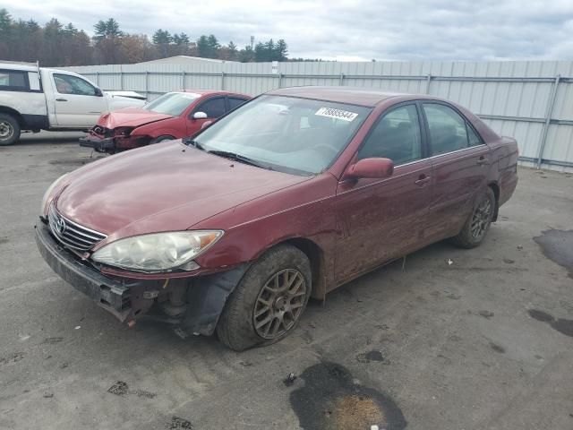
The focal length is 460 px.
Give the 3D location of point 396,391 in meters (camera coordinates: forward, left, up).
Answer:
(2.70, -0.65, -1.04)

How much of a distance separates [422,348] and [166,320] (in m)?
1.75

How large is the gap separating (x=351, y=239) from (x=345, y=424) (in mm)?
1331

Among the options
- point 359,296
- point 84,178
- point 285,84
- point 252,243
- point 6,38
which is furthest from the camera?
point 6,38

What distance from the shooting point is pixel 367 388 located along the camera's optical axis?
2715 millimetres

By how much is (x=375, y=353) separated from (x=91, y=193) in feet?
7.11

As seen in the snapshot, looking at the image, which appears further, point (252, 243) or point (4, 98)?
point (4, 98)

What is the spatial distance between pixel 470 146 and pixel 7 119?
10421 mm

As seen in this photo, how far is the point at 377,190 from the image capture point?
3.49 meters

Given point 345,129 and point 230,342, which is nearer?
point 230,342

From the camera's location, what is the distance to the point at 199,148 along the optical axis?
3.88 m

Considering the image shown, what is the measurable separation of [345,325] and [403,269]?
1.38 meters

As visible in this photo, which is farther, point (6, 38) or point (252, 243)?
point (6, 38)

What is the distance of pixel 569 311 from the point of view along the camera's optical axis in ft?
12.7

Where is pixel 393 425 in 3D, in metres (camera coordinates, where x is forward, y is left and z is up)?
(2.42, -0.57, -1.12)

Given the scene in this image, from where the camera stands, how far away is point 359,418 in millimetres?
2459

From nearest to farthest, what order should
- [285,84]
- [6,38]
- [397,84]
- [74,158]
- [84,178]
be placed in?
[84,178] < [74,158] < [397,84] < [285,84] < [6,38]

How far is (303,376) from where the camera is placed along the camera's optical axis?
2.78m

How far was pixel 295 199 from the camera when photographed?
295 cm

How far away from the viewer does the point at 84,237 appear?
270cm

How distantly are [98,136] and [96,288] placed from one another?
684 cm

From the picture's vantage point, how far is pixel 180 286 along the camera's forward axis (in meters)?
2.61

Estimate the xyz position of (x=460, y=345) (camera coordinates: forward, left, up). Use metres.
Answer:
(3.24, -1.24, -0.92)
